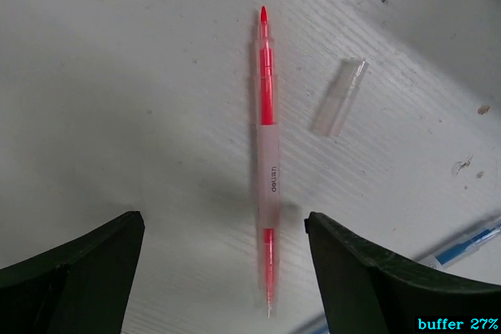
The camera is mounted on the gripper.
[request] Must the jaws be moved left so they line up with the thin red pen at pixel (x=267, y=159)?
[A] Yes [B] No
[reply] [B]
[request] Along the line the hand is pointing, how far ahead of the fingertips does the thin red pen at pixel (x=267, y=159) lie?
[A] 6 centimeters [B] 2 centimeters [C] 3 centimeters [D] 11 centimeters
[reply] [B]
